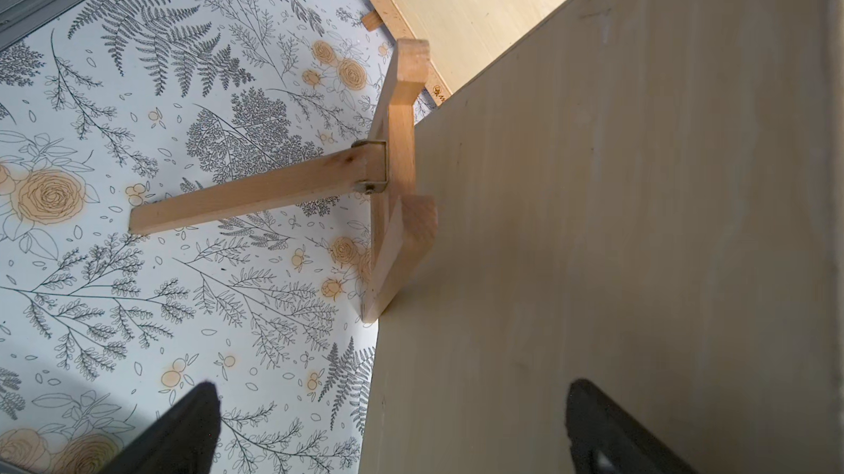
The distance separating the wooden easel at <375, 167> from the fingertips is 110 mm.
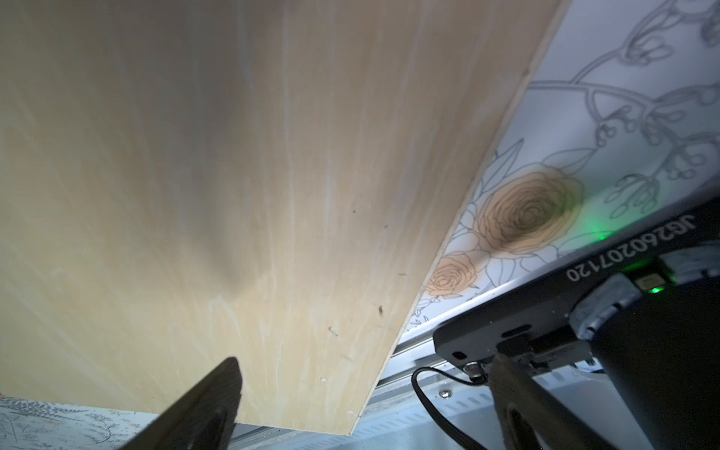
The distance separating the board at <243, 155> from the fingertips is 83 mm.
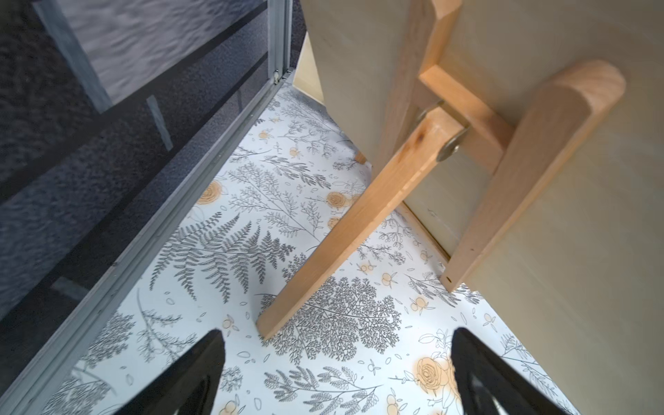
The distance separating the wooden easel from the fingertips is 108 mm.
